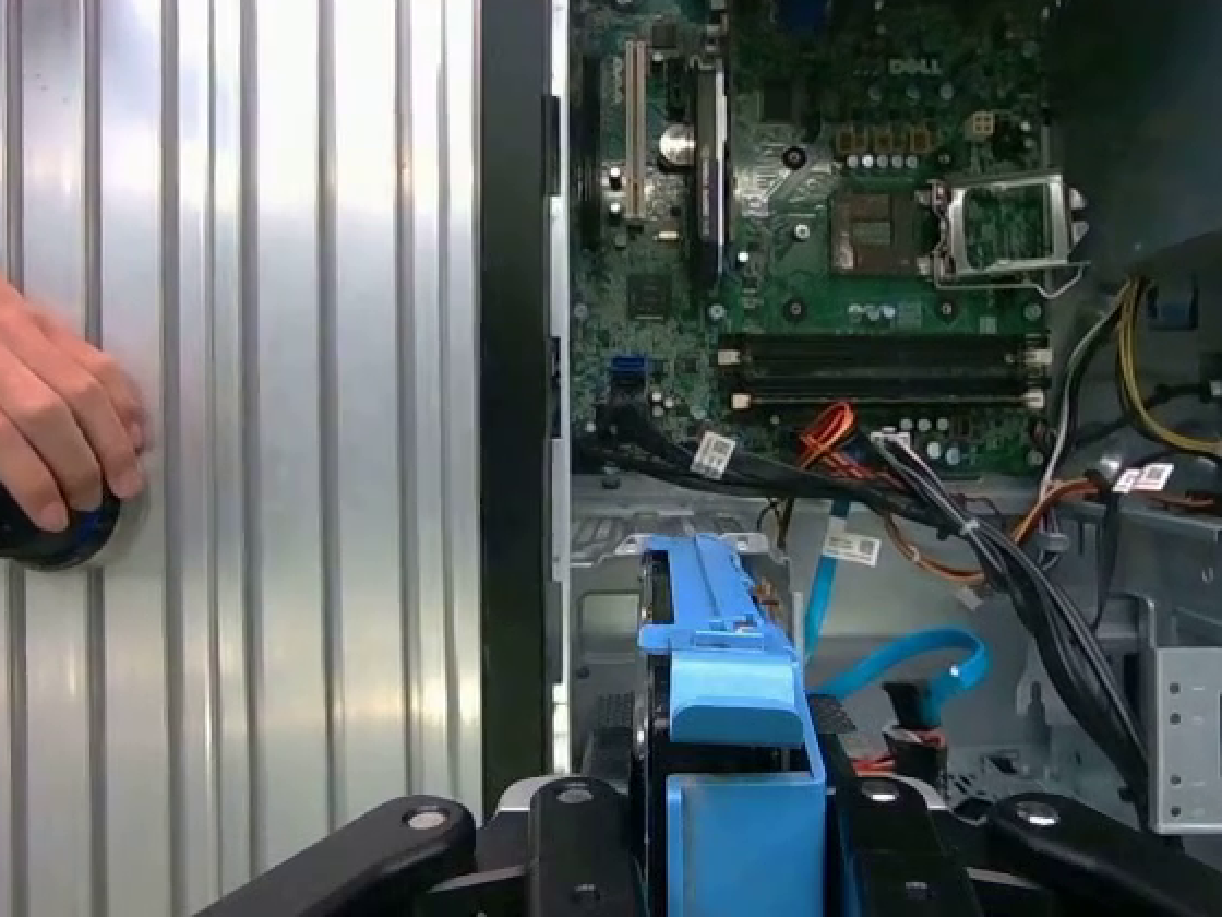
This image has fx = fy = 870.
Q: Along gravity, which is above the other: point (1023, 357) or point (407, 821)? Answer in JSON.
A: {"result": "point (407, 821)"}
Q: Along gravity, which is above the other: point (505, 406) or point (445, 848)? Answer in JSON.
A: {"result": "point (445, 848)"}
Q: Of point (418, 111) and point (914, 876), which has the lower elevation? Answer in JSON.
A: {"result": "point (418, 111)"}
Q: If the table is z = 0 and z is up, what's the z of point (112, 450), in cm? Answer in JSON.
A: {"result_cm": 3}
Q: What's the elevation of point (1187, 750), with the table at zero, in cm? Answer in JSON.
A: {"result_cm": 16}
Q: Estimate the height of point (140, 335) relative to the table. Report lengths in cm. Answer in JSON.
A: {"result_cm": 0}
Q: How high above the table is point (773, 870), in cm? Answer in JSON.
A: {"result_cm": 33}
